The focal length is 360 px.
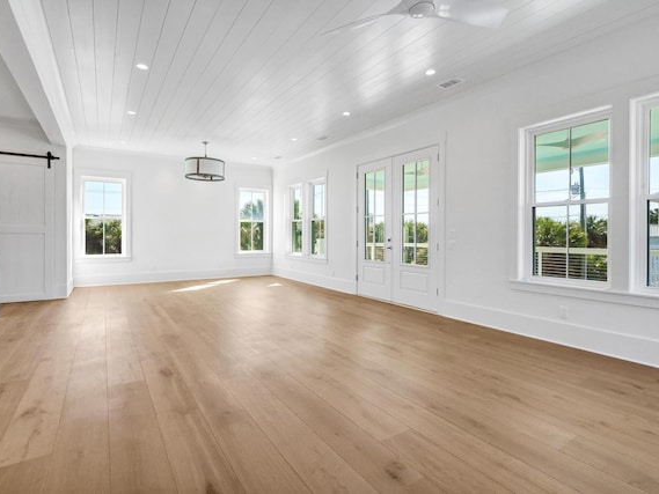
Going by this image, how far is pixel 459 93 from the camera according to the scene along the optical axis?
4445mm

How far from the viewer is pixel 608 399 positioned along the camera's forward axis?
2.36 metres

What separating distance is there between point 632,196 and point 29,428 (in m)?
4.66

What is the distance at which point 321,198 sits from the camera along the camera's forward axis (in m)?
7.69

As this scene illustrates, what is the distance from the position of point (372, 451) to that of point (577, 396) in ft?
5.23

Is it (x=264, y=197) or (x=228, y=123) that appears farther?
(x=264, y=197)

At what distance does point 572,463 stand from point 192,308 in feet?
15.3

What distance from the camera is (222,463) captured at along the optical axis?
1.65 m

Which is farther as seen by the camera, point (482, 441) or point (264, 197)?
point (264, 197)

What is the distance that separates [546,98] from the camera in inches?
145

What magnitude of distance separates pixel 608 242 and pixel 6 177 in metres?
7.99

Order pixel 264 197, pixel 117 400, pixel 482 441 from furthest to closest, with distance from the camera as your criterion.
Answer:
pixel 264 197 > pixel 117 400 > pixel 482 441

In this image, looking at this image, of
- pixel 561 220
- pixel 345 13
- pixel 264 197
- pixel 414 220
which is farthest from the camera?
pixel 264 197

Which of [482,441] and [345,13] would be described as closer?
[482,441]

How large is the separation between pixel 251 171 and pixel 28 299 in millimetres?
5172

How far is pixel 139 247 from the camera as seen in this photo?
304 inches

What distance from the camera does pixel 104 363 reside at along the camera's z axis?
295cm

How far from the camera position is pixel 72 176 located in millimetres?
6998

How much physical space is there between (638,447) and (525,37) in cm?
323

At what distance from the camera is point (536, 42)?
3.31 metres

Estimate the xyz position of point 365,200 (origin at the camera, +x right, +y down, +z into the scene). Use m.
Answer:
(0.63, -0.82, 6.31)

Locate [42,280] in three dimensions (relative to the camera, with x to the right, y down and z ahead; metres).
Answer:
(-4.70, 0.55, 5.76)

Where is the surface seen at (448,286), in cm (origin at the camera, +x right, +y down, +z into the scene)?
(157, 52, 471)
